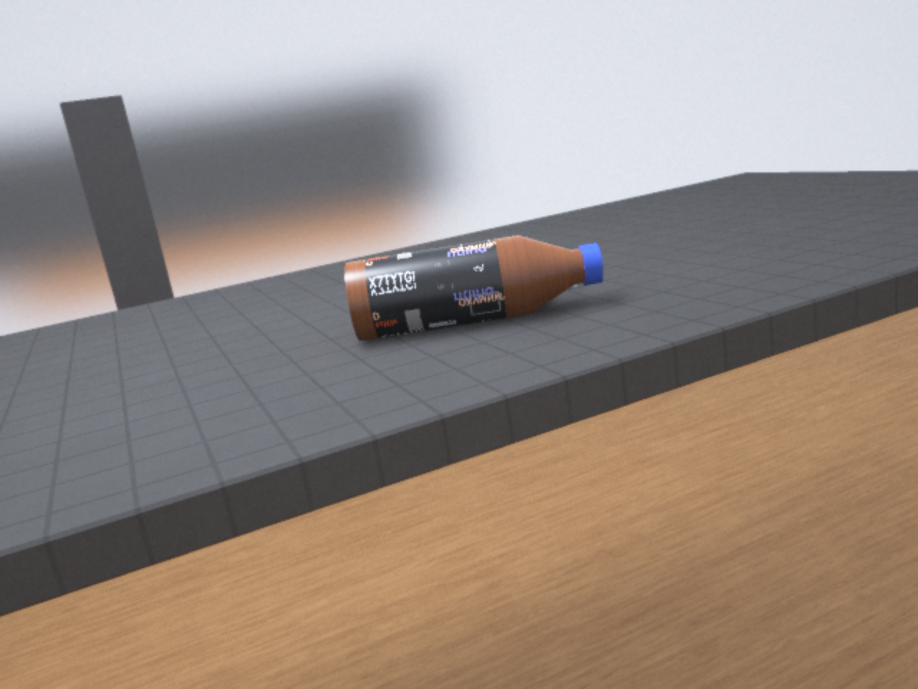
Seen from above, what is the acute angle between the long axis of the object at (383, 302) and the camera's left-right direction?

Around 2°

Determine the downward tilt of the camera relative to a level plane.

Around 16°

